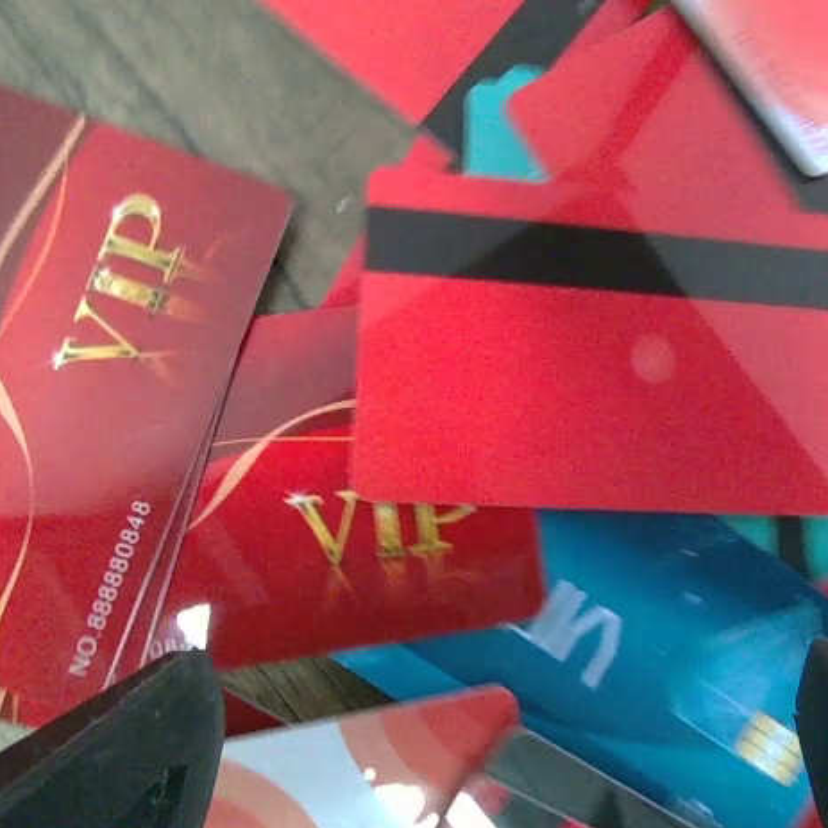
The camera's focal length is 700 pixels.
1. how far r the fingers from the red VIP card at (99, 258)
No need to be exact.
9 centimetres
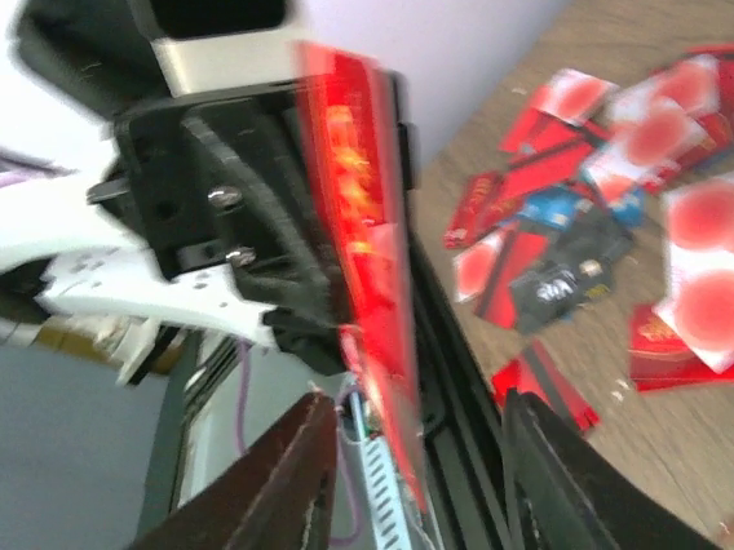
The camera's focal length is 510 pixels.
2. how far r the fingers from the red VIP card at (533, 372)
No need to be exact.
32 centimetres
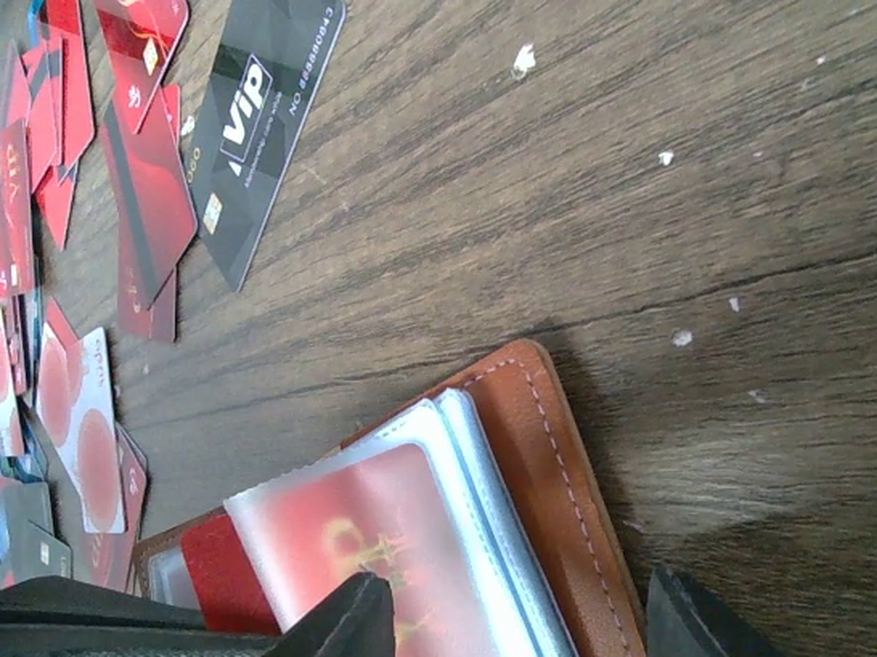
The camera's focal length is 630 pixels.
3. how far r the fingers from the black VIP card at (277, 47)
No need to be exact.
15 centimetres
